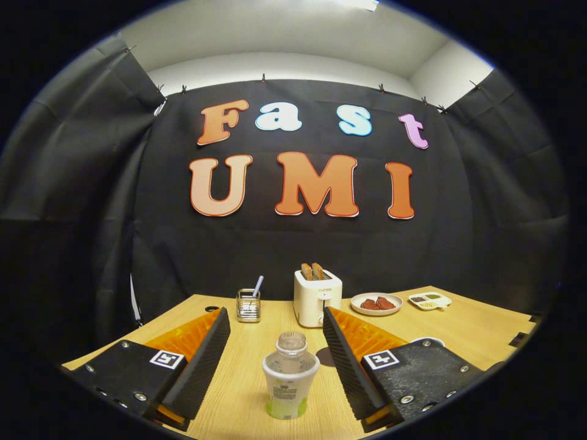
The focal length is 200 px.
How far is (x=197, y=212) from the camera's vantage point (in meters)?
0.77

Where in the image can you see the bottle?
(290, 379)

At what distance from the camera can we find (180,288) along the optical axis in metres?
0.74

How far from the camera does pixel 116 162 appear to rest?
598mm

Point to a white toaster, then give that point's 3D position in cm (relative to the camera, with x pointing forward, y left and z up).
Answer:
(317, 297), at (48.6, -6.6, -23.0)

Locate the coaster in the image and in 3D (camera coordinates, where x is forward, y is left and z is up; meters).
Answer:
(324, 356), at (0.313, -0.071, -0.316)

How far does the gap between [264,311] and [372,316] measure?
34.9 cm

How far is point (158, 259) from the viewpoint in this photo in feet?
2.34

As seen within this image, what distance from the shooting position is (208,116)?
0.87 metres

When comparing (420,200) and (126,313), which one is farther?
(420,200)

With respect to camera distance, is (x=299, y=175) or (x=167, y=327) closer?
(x=167, y=327)

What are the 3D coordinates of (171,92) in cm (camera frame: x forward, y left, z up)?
(93.5, 83.7, 107.0)

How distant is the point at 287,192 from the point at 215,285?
52.5 cm

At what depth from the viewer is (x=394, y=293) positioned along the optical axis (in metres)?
0.76

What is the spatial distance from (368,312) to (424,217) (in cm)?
61.2

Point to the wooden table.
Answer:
(243, 391)

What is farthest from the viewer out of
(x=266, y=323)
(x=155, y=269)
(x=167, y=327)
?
(x=155, y=269)

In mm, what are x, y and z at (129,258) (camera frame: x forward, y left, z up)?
(646, 717, -189)

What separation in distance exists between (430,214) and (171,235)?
1.22m

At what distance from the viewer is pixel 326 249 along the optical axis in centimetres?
76.9

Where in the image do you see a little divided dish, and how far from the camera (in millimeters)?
(430, 300), 530 millimeters

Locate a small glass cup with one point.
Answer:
(248, 306)

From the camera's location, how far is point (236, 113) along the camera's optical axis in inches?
34.55
